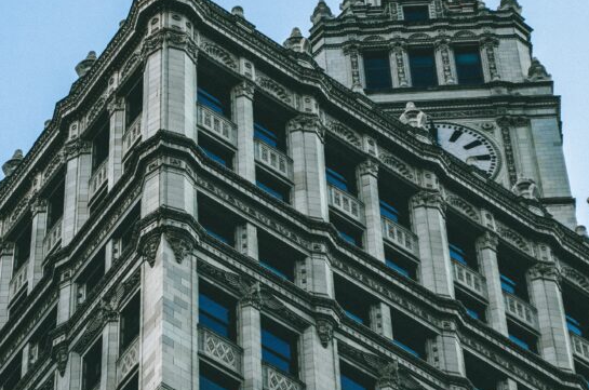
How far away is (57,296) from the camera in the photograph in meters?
67.3

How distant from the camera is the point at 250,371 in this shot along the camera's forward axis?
59.1m

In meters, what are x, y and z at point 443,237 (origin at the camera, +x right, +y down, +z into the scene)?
(5.29, 1.49, 72.85)

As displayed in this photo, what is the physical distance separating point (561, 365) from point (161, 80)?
17.2m

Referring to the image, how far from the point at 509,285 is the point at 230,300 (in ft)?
56.2

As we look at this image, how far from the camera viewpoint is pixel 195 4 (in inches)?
2843

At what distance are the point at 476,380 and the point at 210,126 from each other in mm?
12382

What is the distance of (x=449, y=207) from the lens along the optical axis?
7502 centimetres

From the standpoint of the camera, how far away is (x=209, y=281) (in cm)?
6155

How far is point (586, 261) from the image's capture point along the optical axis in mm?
78552

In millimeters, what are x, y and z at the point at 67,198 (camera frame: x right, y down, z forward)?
(-7930, 114, 71579)

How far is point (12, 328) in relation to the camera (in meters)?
69.5

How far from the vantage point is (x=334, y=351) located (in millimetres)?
62918

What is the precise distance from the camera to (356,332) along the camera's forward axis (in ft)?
212

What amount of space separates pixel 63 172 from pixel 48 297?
288 inches

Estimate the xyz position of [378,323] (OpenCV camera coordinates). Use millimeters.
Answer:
(2734, 4171, 66636)

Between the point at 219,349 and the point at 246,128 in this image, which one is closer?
the point at 219,349

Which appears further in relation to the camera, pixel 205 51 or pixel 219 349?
pixel 205 51

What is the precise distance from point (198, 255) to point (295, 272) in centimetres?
494

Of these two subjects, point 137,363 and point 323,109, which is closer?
point 137,363

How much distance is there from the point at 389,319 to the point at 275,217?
5062 mm
